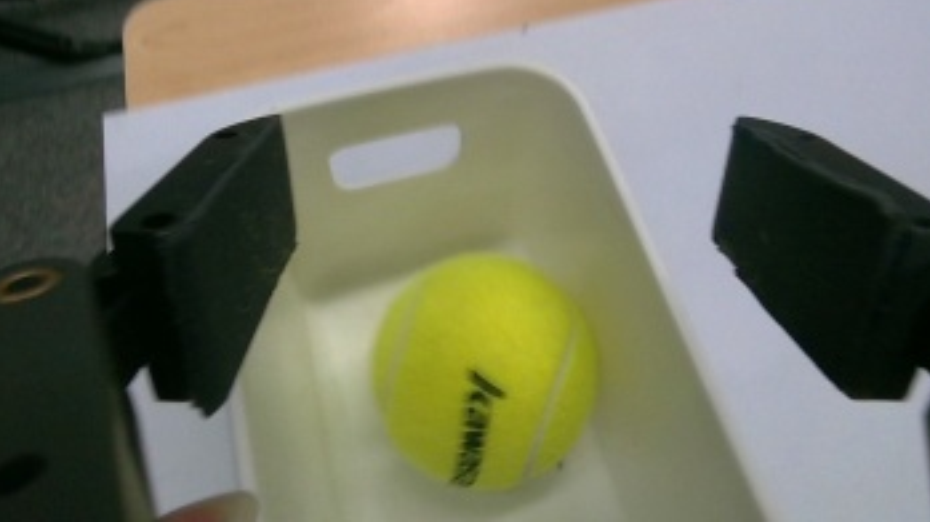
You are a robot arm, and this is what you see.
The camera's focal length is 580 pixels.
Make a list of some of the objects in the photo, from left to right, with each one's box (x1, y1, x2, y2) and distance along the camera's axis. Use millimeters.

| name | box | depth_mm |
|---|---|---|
| white plastic bin | [237, 69, 762, 522] | 184 |
| yellow tennis ball | [373, 253, 597, 490] | 148 |

